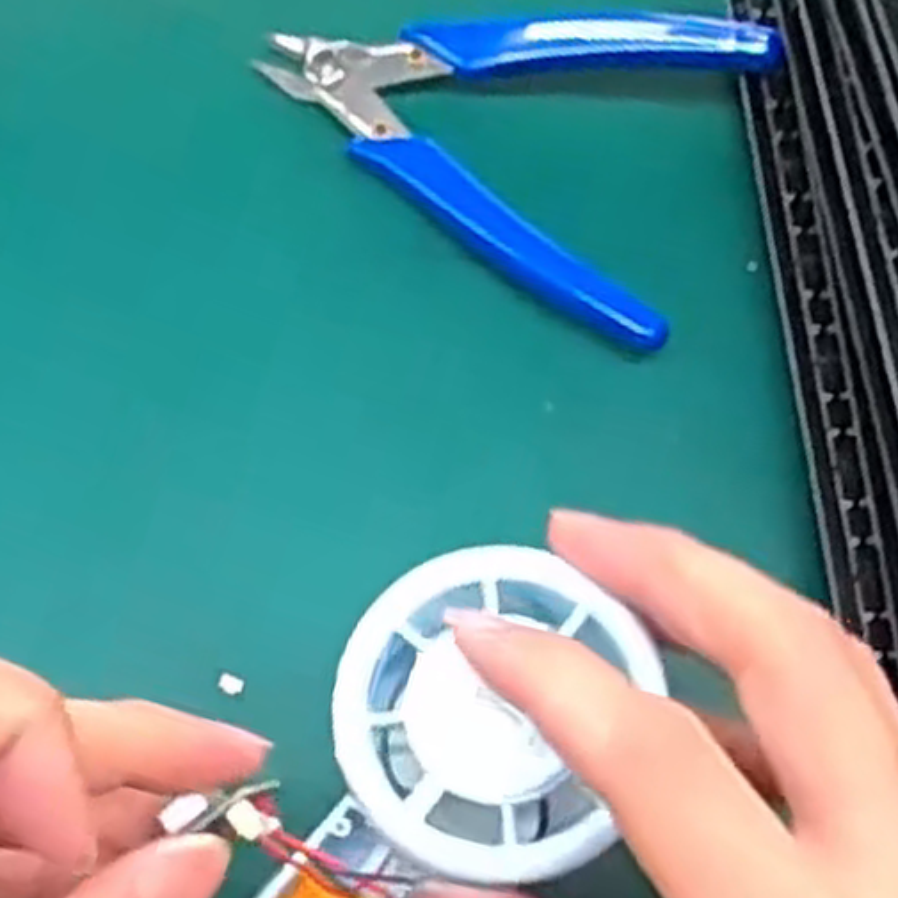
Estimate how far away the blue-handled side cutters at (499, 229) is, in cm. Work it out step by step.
Edges: (254, 63), (781, 63)
True span ~ 12.7 cm
Span in the image = 781 - 254 = 527 px
Focal length ~ 1340 px
Depth = focal length * true span / span in the image = 1340 * 12.7 / 527 = 32.3 cm
